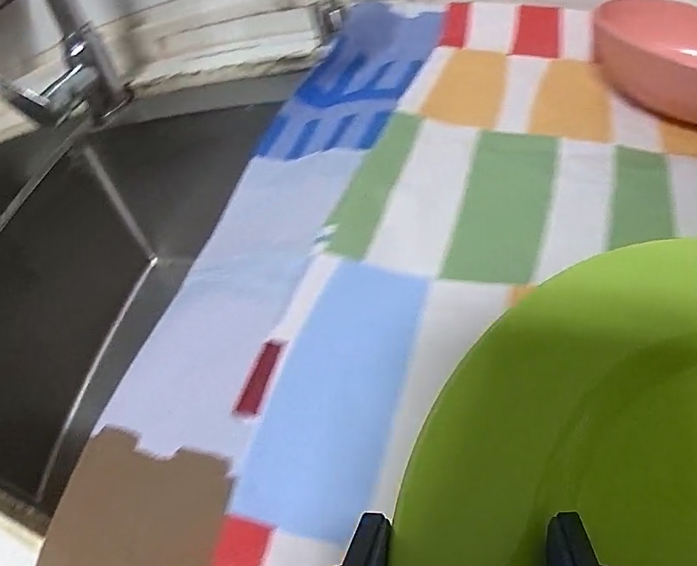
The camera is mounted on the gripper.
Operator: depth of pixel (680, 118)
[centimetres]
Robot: about 23.4 centimeters
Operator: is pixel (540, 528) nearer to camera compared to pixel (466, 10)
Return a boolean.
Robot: true
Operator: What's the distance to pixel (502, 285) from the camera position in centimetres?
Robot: about 18.9 centimeters
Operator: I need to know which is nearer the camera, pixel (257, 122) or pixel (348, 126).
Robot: pixel (348, 126)
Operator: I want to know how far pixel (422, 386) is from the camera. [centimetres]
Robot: about 16.8 centimeters
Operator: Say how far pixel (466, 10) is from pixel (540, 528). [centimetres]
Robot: about 36.1 centimeters
